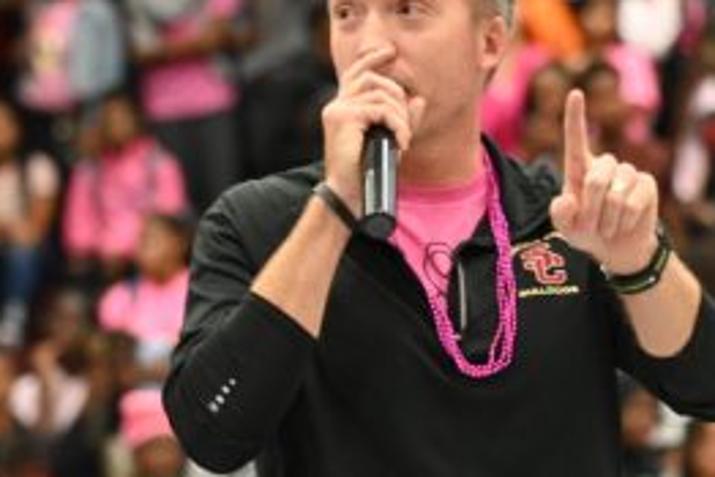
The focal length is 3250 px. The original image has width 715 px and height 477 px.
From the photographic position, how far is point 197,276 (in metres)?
4.55

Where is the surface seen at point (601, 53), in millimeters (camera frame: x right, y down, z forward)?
(1122, -853, 14916)

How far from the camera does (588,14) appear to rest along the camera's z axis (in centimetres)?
1522

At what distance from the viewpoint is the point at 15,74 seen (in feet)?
60.5

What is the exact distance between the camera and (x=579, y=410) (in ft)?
14.7

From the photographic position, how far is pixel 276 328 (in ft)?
13.9

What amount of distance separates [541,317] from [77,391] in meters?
9.62

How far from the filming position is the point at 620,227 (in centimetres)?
432

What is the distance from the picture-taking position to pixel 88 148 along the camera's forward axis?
1600 cm

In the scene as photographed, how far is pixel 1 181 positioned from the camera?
53.3 feet

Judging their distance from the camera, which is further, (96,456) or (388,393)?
(96,456)

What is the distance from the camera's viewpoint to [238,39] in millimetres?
16899

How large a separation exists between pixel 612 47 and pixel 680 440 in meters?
4.69

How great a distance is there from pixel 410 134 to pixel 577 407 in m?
0.46

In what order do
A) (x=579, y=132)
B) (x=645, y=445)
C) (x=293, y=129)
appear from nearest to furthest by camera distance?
(x=579, y=132) → (x=645, y=445) → (x=293, y=129)

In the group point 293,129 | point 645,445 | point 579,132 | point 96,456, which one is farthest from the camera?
point 293,129

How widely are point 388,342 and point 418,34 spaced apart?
1.40 ft

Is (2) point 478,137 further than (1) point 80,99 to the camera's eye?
No

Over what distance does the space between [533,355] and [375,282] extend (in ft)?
0.79

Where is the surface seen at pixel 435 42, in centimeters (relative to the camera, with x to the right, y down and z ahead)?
(11, -27, 447)

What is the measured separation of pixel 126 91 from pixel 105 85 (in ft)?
0.53

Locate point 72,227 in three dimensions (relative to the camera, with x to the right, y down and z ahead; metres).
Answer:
(-1.40, -0.05, 15.99)
